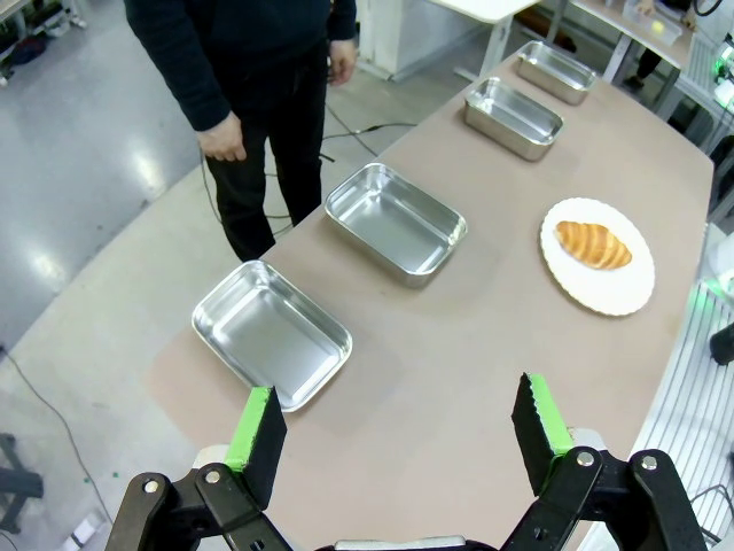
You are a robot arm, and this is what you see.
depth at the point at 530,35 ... 2.58 m
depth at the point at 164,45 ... 0.54 m
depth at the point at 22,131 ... 2.04 m
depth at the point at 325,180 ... 1.82 m
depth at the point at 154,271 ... 1.60 m
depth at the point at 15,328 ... 1.43 m
